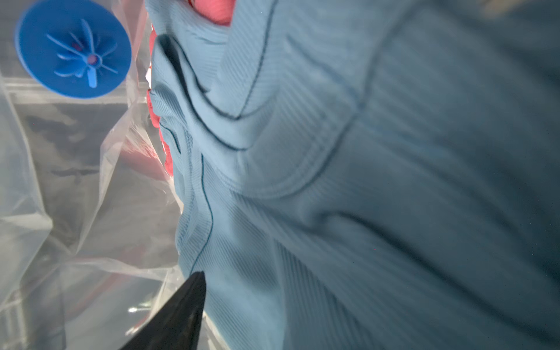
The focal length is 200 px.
Which way to the matt blue plastic cap at pixel 73,43 from the tool tip, left or right?
left

Along the gripper's pointing direction, how far is the fingertip plane from the matt blue plastic cap at pixel 73,43 (centimetres)? Number only.
5.3

